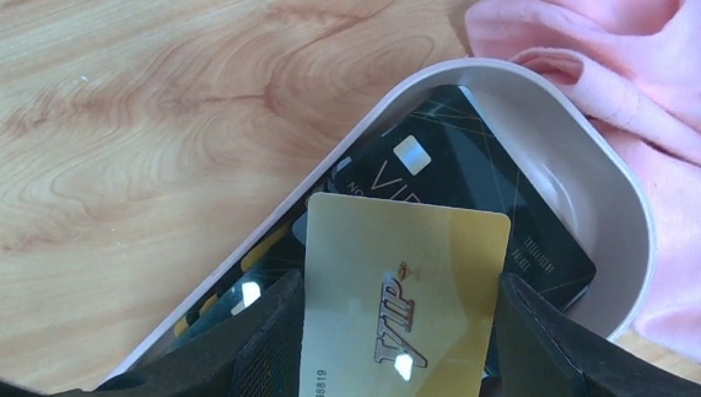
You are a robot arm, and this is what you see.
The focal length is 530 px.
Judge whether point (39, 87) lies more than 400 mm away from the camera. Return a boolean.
false
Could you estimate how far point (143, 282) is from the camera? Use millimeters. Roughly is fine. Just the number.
199
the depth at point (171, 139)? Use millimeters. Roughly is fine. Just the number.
195
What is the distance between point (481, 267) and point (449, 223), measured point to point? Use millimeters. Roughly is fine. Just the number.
16
